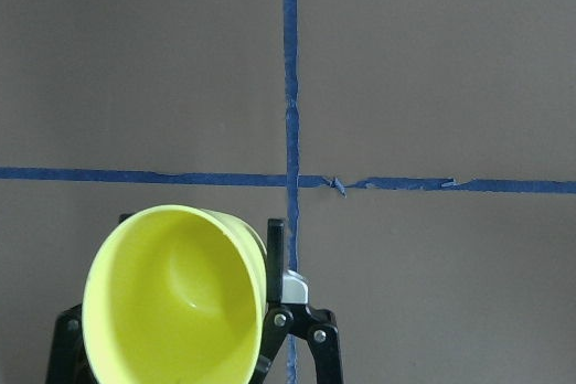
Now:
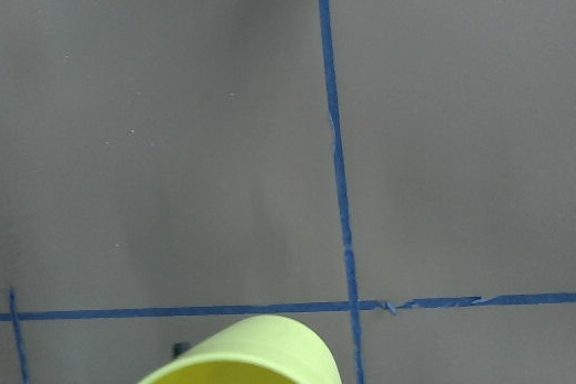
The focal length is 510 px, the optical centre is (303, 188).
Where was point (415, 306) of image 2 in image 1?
[370, 185]
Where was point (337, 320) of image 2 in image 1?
[269, 197]
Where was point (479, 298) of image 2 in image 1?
[450, 181]
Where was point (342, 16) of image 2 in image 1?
out of view
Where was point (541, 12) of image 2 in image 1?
out of view
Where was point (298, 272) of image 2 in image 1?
[223, 132]
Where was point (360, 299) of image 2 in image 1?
[301, 173]
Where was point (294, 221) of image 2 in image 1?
[221, 61]
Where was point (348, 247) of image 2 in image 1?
[292, 104]
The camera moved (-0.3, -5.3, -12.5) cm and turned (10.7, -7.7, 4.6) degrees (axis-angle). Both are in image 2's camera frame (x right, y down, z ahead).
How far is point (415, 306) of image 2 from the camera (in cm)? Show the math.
Same point in image 1: (370, 185)
Lens distortion: small
Without the rotation = (370, 185) rotated by (-10.7, 7.7, -4.6) degrees = (447, 274)
Parallax in x = 447 − 415 = 32 px
Pixels from centre = 447 − 303 = 144 px
Depth = (focal length × move right − pixels from centre × move ahead) ÷ parallax = (510 × (-0.3) − 144 × (-12.5)) ÷ 32 = (-153 − (-1800)) ÷ 32 = 1647 ÷ 32 = 51.5 cm
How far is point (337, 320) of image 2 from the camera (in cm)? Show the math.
Same point in image 1: (269, 197)
Lens distortion: small
Without the rotation = (269, 197) rotated by (-10.7, 7.7, -4.6) degrees = (343, 294)
Parallax in y = 294 − 320 = -26 px
Pixels from centre = 294 − 188 = 106 px
Depth = (focal length × move down − pixels from centre × move ahead) ÷ parallax = (510 × (-5.3) − 106 × (-12.5)) ÷ (-26) = (-2703 − (-1325)) ÷ (-26) = -1378 ÷ (-26) = 53.0 cm
